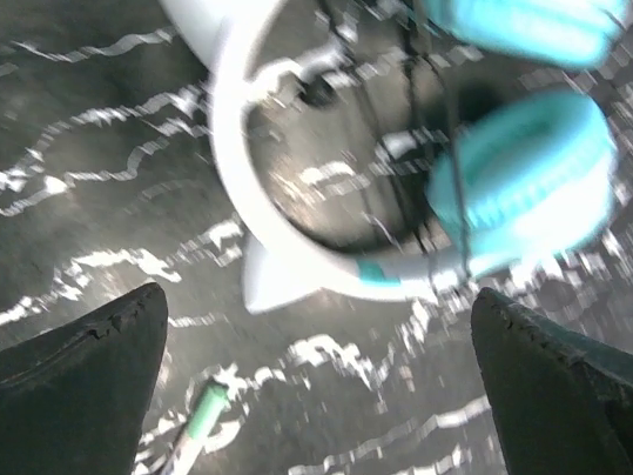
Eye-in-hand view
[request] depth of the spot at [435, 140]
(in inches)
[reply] It's 10.8 in away.
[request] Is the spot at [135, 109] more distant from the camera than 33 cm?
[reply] no
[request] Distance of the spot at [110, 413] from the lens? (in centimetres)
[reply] Close to 11.1 cm.
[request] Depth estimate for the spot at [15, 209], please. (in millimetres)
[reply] Depth: 228 mm.
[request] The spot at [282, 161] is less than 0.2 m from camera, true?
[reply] no
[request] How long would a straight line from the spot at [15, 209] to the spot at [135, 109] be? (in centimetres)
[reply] Just about 7.0 cm.
